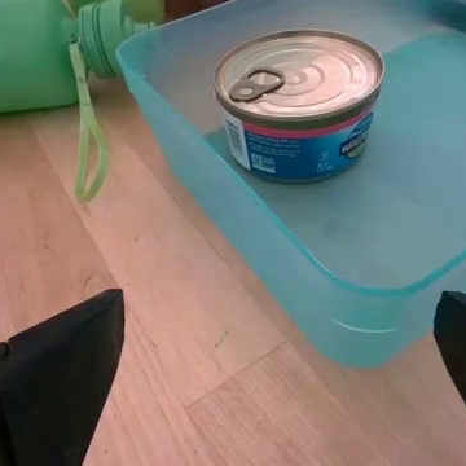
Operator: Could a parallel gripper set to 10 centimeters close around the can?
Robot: Yes.
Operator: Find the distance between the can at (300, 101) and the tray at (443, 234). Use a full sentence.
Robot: The segment joining the can and the tray has a length of 9.0 centimeters.
